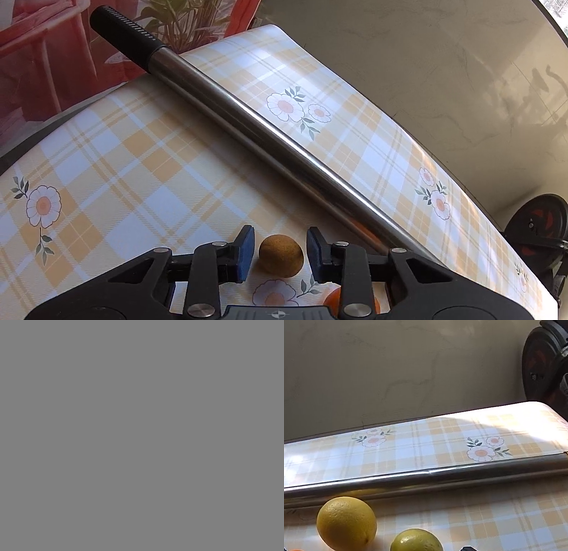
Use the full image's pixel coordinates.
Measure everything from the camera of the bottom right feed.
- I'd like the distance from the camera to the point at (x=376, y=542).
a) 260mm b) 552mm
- a
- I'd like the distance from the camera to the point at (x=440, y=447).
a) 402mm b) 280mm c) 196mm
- a
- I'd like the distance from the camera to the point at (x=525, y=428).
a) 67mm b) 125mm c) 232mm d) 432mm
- d
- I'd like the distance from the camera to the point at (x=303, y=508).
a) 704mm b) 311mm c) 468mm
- b
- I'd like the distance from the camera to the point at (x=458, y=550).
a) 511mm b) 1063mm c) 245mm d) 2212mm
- c
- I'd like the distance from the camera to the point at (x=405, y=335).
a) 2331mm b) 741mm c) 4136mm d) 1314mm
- d
